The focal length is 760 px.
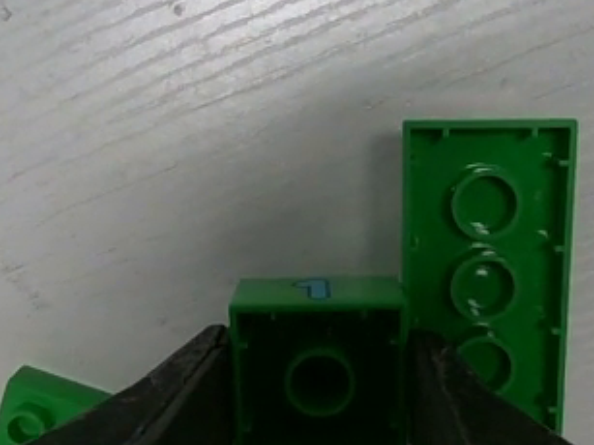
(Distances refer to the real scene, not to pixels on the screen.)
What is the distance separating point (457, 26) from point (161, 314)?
0.299ft

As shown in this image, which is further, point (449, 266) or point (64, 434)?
point (449, 266)

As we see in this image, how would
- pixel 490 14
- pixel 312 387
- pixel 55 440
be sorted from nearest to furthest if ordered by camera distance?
pixel 55 440
pixel 312 387
pixel 490 14

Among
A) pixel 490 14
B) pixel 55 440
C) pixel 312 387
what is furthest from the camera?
pixel 490 14

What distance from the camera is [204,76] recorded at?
0.165 meters

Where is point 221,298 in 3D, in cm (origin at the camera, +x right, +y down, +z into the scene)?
(-1.7, 1.8, 17.4)

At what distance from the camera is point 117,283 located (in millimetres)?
174

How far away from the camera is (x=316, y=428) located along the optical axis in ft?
0.462

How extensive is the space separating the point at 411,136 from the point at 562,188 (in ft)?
0.103

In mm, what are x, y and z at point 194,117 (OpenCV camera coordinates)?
(-22, -22, 166)

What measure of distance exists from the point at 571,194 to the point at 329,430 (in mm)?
65

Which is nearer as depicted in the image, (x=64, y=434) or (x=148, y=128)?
(x=64, y=434)

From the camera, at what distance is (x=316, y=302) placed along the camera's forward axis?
13.4 centimetres

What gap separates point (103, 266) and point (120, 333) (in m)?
0.016

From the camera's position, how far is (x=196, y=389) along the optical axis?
0.364ft

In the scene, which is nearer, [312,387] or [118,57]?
[312,387]

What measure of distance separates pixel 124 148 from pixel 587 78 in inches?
3.98

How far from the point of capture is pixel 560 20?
15.9 cm

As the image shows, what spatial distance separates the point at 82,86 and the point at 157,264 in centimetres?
4.1

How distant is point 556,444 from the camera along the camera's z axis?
8.6cm

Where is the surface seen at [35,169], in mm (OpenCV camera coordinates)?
(-56, -11, 170)

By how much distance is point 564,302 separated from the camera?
0.145 metres

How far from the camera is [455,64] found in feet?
0.531
